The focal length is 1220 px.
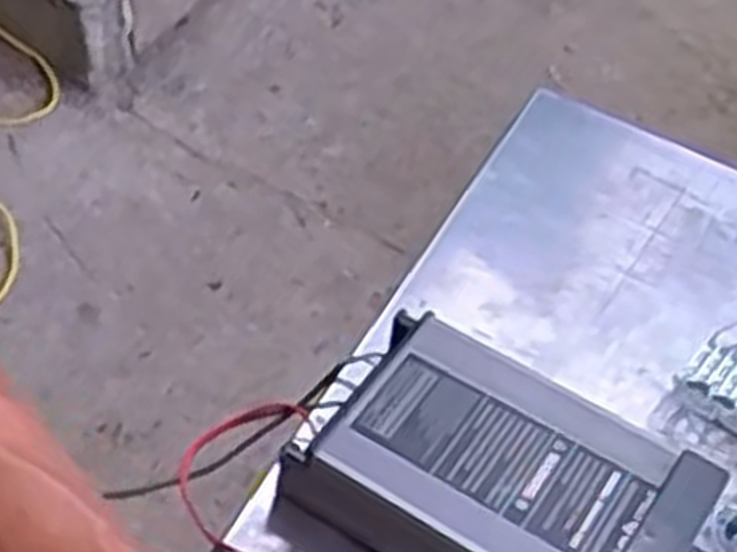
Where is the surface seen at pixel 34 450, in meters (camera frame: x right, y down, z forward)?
(-0.111, 0.058, 0.396)

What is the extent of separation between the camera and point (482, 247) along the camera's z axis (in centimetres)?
72.4

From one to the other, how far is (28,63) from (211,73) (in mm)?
284

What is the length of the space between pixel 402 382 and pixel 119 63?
134.6 cm

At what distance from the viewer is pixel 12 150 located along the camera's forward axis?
177.5cm

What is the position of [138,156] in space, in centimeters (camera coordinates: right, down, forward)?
(-33.7, -17.5, 177.7)

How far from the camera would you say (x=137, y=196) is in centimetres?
174.0

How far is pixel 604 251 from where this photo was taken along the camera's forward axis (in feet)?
2.396

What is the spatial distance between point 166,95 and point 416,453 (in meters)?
1.374

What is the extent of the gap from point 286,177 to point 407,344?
1222 mm

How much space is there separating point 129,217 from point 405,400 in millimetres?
1204

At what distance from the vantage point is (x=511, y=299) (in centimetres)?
70.1

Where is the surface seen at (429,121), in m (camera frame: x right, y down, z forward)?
(0.091, -0.238, 1.912)

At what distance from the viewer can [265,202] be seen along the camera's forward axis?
1777mm

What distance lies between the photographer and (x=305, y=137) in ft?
6.131

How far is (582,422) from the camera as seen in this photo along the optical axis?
585 mm

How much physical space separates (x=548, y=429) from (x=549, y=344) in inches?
4.34

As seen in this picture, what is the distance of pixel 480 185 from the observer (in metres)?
0.747
